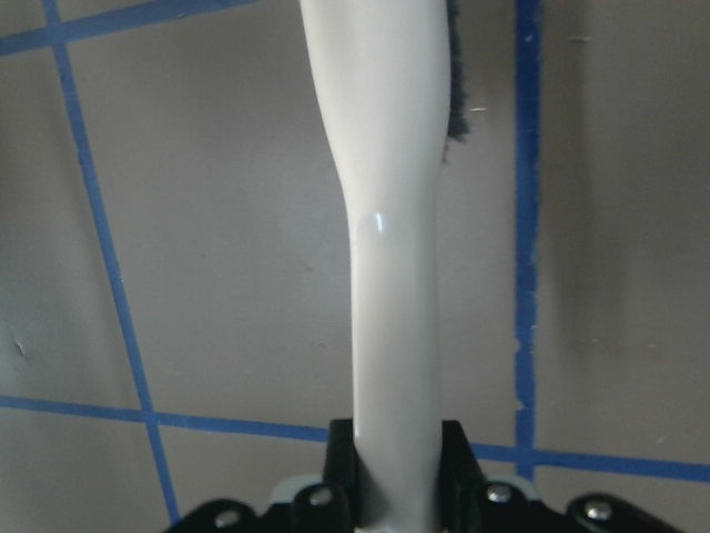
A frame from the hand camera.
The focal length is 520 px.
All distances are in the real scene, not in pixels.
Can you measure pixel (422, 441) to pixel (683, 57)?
Around 17.5cm.
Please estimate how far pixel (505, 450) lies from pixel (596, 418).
Around 4.9cm.
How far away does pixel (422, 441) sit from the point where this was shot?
Around 12.9cm.
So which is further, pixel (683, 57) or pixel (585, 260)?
Pixel (585, 260).
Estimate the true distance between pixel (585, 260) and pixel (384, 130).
Around 13.9cm.
